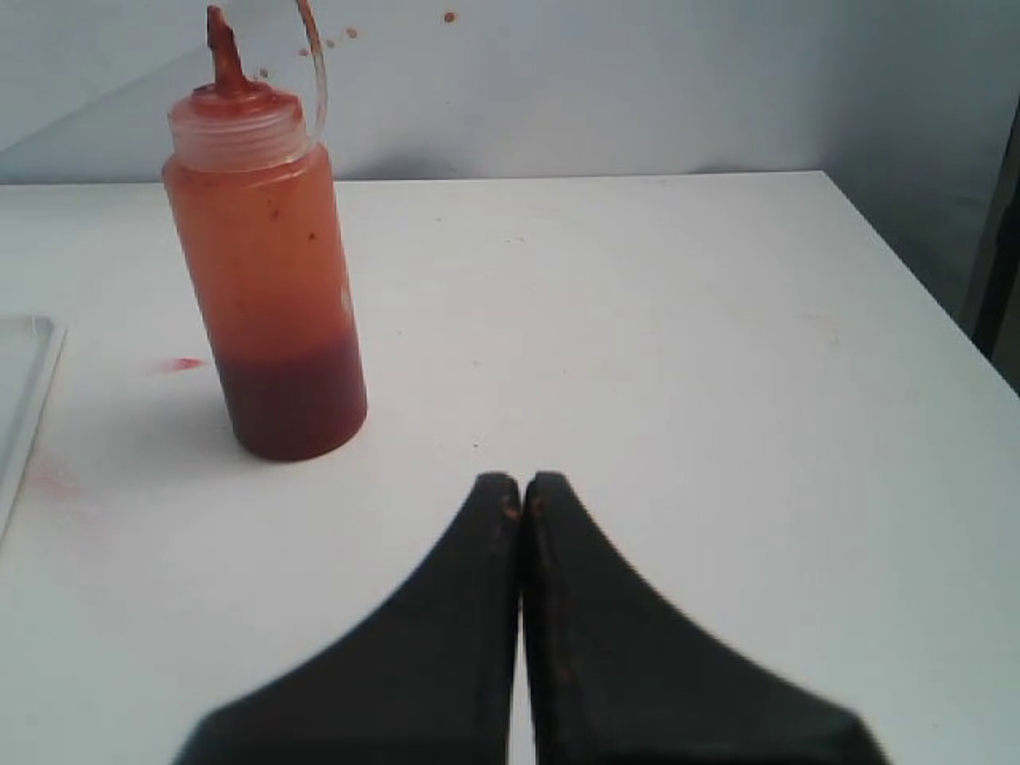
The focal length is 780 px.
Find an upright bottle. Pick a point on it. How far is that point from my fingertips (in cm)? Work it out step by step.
Where the fingertips would meet: pixel (519, 570), depth ≈ 12.0 cm
Upright bottle: pixel (270, 263), depth ≈ 33.8 cm
Ahead = object depth − fingertip depth = 33.8 − 12.0 = 21.8 cm
Right of the fingertips ≈ -10.4 cm
Down from the fingertips ≈ -7.1 cm
Distance = √(ahead² + right² + down²) = √(21.8² + (-10.4)² + (-7.1)²) = 25.2 cm
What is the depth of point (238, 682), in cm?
29.5
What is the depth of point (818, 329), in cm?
49.5
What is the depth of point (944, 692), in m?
0.29
